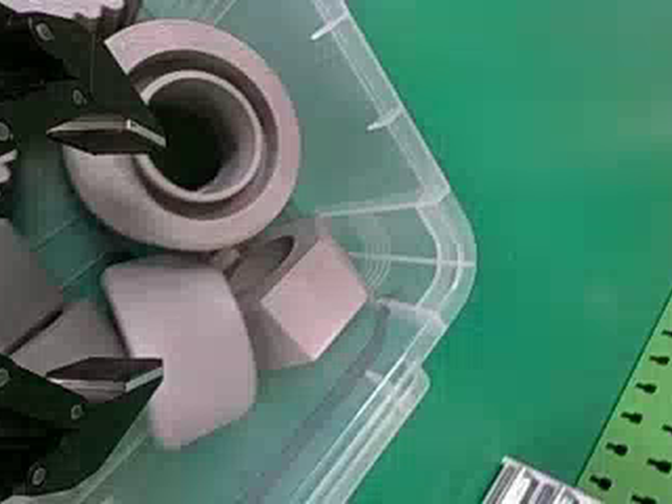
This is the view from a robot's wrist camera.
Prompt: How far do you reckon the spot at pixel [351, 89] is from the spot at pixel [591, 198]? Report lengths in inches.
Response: Roughly 18.3 inches.

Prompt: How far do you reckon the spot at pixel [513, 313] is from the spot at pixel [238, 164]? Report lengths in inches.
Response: Roughly 14.4 inches.

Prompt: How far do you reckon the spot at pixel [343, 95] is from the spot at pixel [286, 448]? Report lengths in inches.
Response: Roughly 6.9 inches.

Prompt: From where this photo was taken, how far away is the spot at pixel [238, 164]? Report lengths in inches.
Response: Roughly 9.4 inches.

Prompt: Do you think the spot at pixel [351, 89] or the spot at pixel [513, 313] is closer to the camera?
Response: The spot at pixel [351, 89].

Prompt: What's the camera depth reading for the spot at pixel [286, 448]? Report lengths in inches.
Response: Roughly 8.9 inches.

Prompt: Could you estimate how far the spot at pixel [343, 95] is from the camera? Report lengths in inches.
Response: Roughly 8.6 inches.

